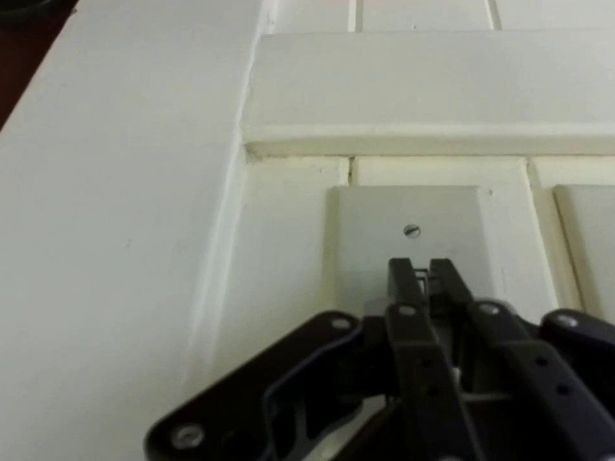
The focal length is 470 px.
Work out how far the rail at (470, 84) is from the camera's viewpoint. 21.7 cm.
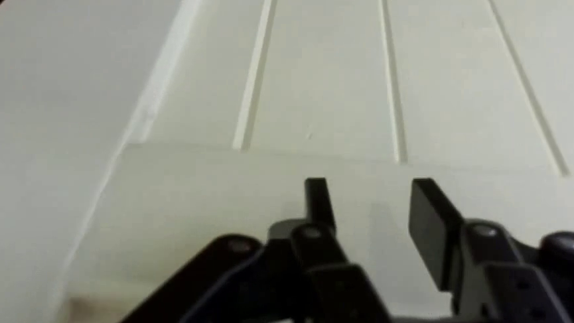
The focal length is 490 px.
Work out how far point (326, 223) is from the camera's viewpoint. 13.6 cm.
